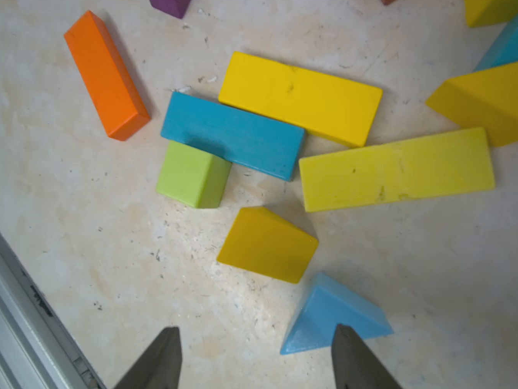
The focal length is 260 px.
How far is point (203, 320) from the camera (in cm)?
16.9
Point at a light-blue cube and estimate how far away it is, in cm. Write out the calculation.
Location: (252, 140)
Opposite edges: (225, 159), (240, 110)
Size in pixels = √((240 - 225)² + (159 - 110)²) = 51 px
Actual size ≈ 2.9 cm
Depth = focal length · actual size / size in pixels = 260 · 2.9 / 51 = 14.8 cm
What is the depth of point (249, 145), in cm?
15.2
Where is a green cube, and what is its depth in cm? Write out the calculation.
Location: (192, 179)
Opposite edges: (162, 167), (224, 187)
Size in pixels = √((224 - 162)² + (187 - 167)²) = 65 px
Actual size ≈ 3.8 cm
Depth = focal length · actual size / size in pixels = 260 · 3.8 / 65 = 15.2 cm
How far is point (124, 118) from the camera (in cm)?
17.5
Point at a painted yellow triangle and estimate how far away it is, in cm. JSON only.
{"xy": [511, 98], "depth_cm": 10.8}
